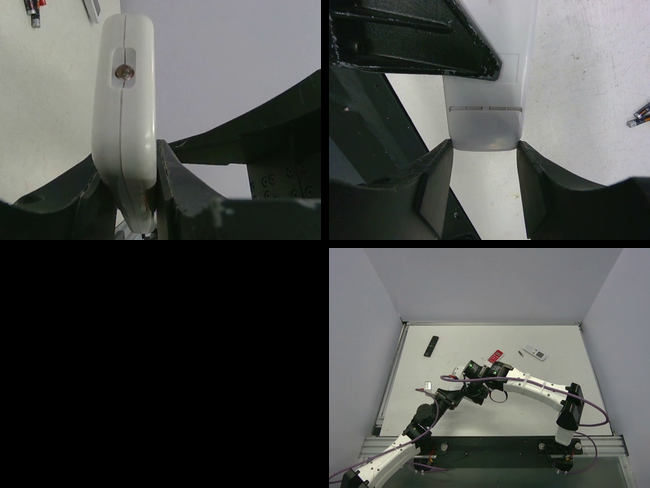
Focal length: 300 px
- Which is farther from the spot the photo was taken from, the white remote at pixel (123, 99) or the point at (220, 86)? Format: JSON
- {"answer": "point at (220, 86)"}
- Of the point at (242, 138) and the point at (99, 190), which lies nearer to the camera? Format: JSON
- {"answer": "point at (99, 190)"}
- how far is the point at (242, 138) from the white remote at pixel (123, 99) in real life
[centimeters] Format: JSON
- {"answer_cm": 12.5}
- Range to the point at (289, 80) (centimeters)? Format: JSON
- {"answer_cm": 82.4}
- ok so the point at (312, 28) and the point at (43, 21), which one is further away from the camera in this shot
Format: JSON
- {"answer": "point at (312, 28)"}
